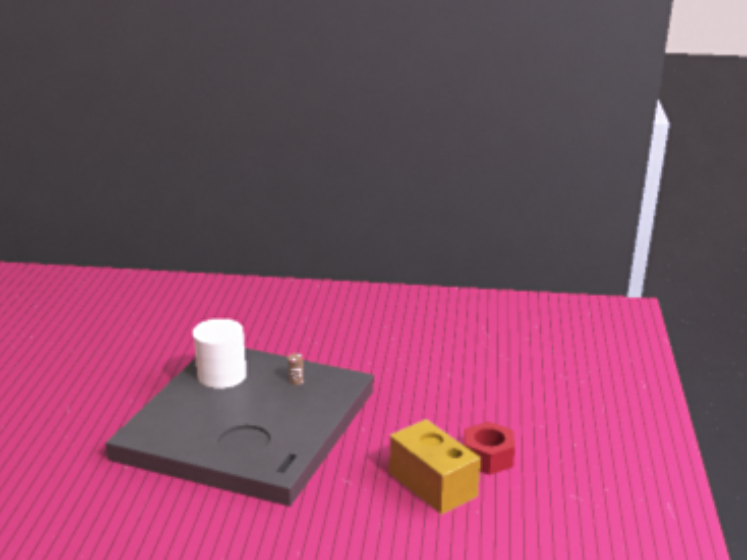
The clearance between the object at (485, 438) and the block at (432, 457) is 1.6 cm.
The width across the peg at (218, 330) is 4.0 cm.
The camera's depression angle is 26 degrees.
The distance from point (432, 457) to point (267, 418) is 15.0 cm.
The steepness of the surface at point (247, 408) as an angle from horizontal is 0 degrees.
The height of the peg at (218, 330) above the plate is 4.3 cm.
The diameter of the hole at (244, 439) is 4.0 cm.
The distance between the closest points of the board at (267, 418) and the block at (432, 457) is 5.3 cm.
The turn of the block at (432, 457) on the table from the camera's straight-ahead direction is 37 degrees.
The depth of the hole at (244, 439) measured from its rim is 0.4 cm.
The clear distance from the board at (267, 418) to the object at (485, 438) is 9.8 cm.
